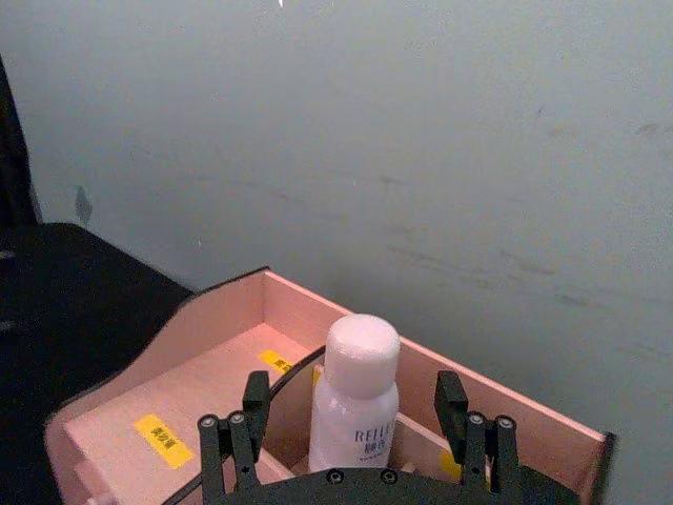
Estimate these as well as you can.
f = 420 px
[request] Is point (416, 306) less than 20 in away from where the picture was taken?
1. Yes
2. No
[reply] 1. Yes
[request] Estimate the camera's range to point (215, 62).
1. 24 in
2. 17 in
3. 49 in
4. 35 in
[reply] 2. 17 in
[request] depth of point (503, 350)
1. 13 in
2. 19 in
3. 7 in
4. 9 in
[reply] 1. 13 in
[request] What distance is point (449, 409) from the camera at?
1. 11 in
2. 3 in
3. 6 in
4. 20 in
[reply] 3. 6 in
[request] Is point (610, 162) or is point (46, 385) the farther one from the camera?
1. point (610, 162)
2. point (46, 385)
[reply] 2. point (46, 385)
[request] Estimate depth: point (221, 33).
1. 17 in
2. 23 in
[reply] 1. 17 in
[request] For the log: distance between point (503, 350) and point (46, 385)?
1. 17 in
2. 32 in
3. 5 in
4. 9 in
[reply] 1. 17 in
